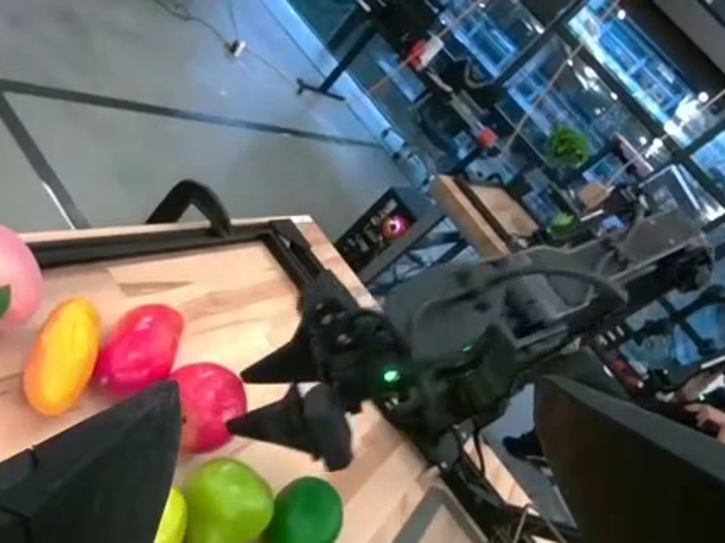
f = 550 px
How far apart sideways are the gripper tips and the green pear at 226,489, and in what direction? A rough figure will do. left by 8 centimetres
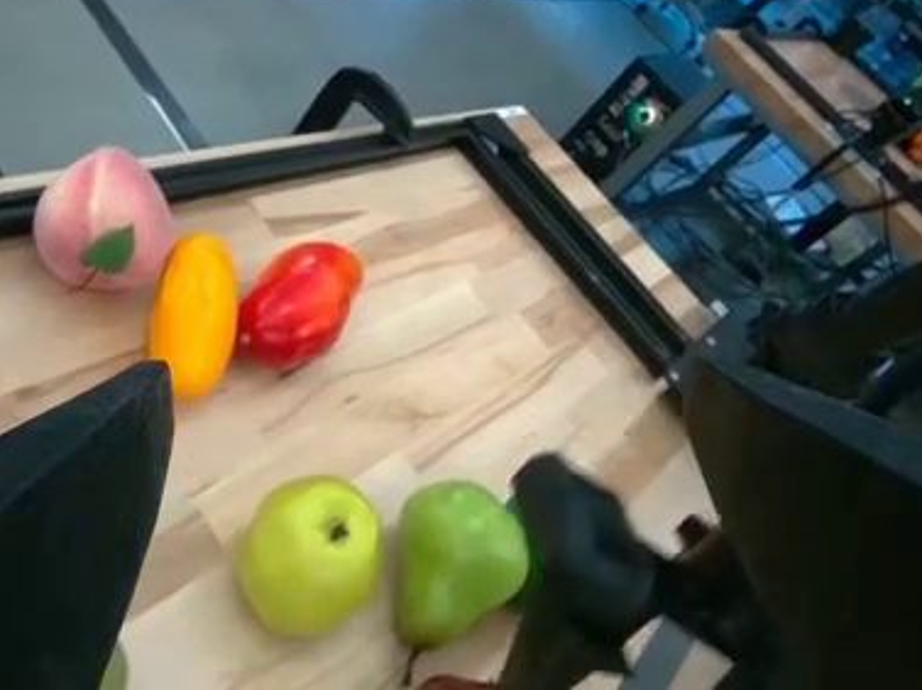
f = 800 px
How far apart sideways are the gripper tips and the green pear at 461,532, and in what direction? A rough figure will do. right by 4 centimetres
